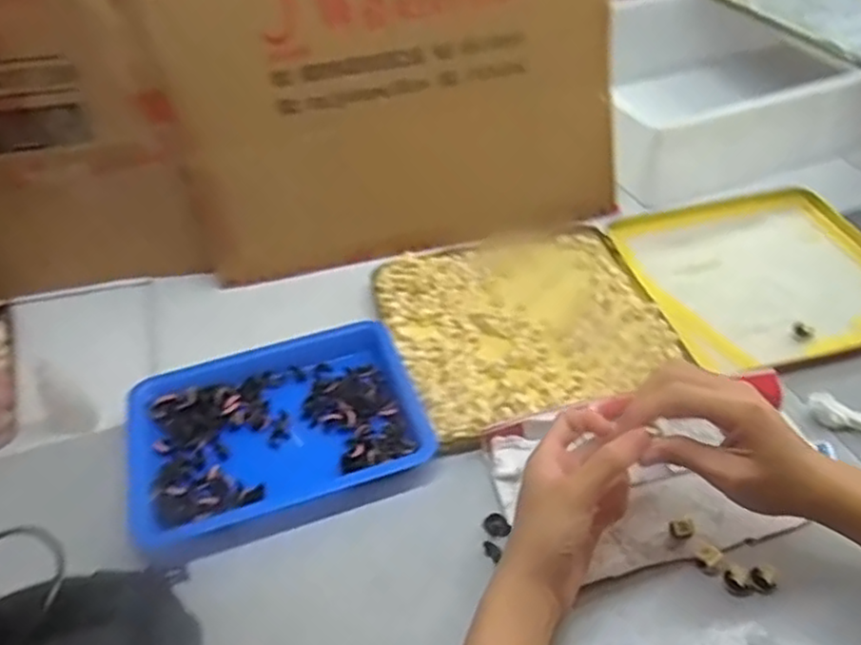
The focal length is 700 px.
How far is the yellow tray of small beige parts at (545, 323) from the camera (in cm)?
64.0
